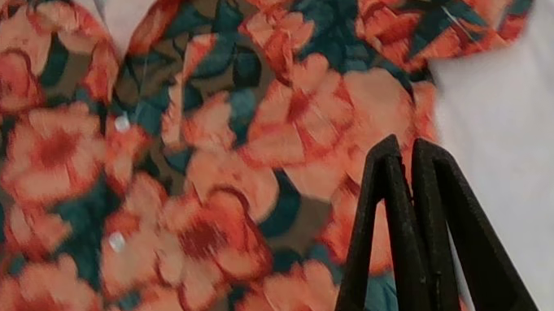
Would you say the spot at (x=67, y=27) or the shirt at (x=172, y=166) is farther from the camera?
The spot at (x=67, y=27)

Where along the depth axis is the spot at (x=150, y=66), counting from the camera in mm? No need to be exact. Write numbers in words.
Four hundred ninety-two millimetres

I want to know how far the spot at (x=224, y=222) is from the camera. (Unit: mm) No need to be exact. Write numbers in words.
Four hundred twenty millimetres

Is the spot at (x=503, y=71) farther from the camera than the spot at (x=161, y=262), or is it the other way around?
The spot at (x=161, y=262)

